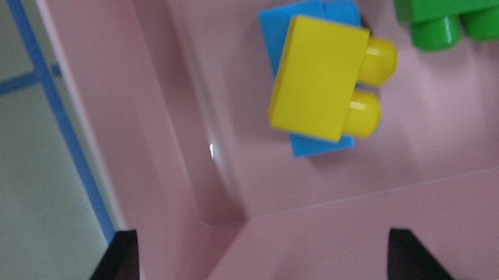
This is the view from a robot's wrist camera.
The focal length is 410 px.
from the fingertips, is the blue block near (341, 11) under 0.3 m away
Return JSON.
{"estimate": true}
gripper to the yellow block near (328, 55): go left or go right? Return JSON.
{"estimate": "right"}
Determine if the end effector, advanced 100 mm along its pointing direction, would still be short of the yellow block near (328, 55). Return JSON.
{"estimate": false}
